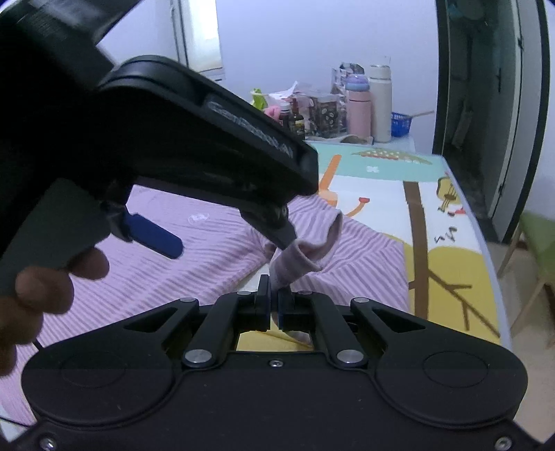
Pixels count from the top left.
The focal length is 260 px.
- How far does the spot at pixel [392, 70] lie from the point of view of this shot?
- It's about 109.7 cm away.
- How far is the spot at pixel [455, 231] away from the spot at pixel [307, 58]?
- Close to 130.1 cm.
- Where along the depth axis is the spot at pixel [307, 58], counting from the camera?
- That's 125.7 cm.
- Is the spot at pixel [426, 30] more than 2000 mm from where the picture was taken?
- no
